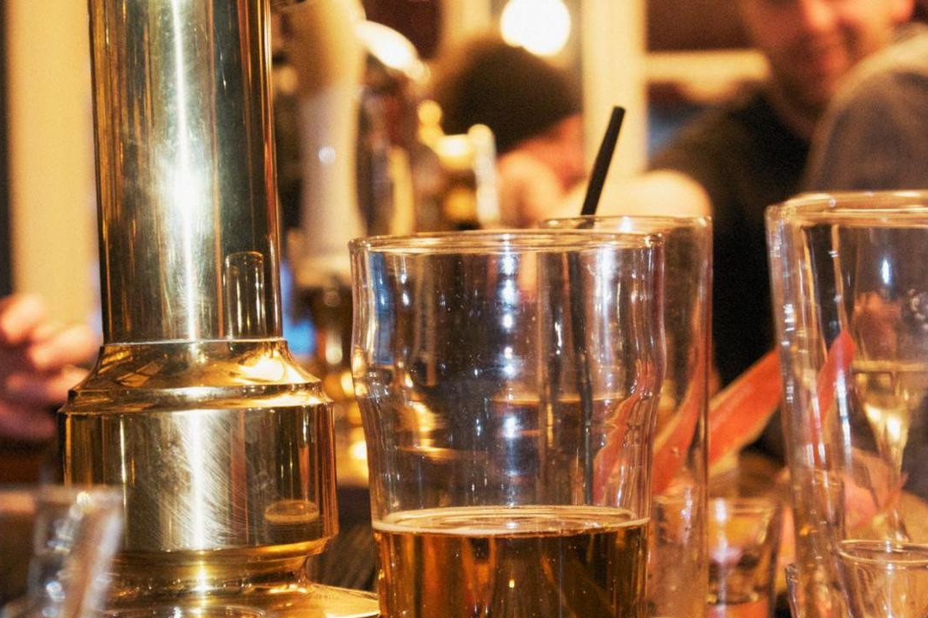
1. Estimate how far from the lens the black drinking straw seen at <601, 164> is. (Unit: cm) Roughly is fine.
73 cm
